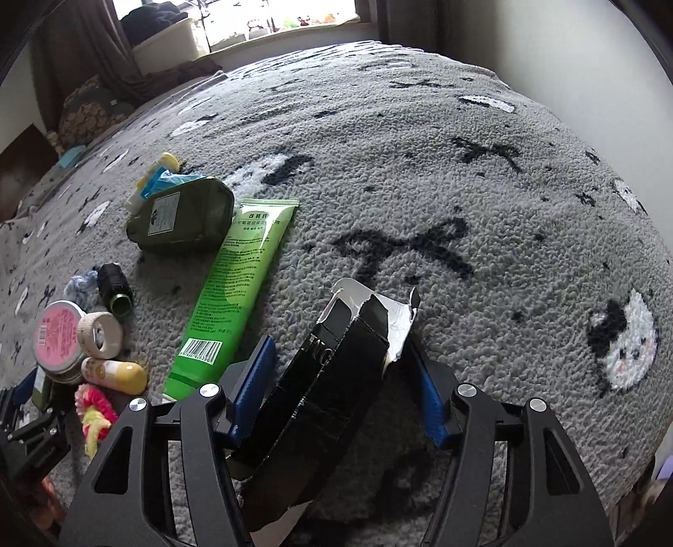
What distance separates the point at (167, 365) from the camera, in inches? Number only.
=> 4.9
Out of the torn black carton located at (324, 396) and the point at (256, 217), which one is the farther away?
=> point at (256, 217)
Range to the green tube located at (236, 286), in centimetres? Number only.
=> 13.4
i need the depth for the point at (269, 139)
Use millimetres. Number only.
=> 248
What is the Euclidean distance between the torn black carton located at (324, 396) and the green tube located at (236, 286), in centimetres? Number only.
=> 8.3
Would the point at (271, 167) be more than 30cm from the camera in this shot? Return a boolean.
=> false
